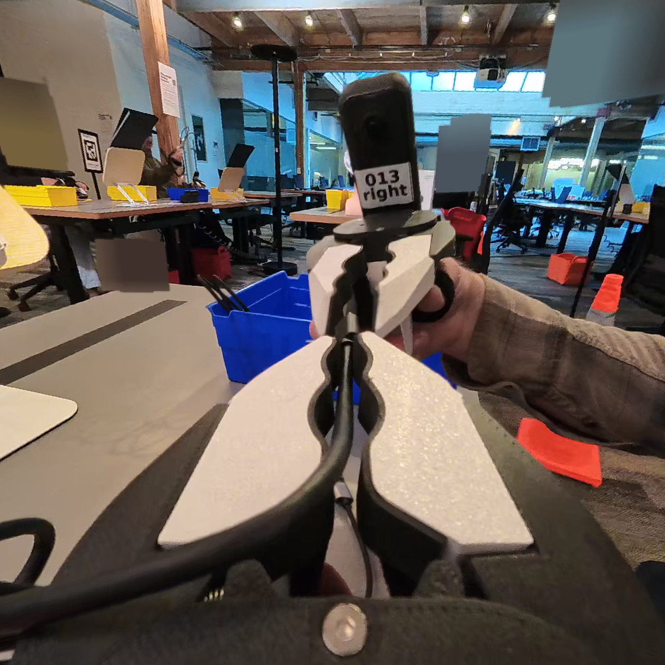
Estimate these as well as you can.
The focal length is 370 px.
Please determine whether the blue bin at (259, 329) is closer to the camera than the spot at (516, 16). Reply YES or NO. YES.
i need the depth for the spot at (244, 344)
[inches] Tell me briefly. About 17.8 inches.
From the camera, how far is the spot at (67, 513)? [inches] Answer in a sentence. It's about 11.3 inches away.
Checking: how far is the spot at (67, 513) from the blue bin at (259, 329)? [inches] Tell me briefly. roughly 9.4 inches
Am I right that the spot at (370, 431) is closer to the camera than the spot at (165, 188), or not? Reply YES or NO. YES.
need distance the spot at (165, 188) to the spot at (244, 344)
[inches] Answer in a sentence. My estimate is 128.5 inches.
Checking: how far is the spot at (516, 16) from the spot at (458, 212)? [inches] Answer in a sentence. It's about 187.5 inches.
